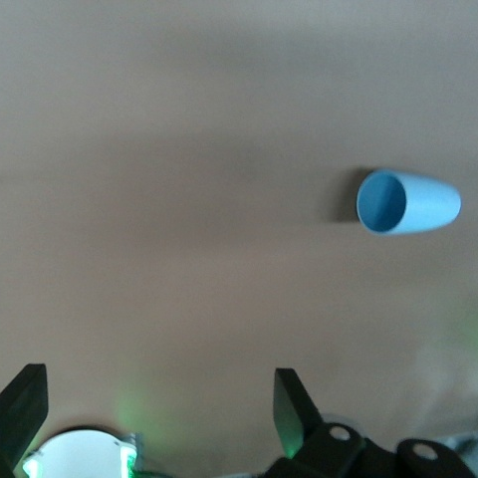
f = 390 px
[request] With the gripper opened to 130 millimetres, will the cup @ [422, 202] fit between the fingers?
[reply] yes
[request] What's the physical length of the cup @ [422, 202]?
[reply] 127 millimetres
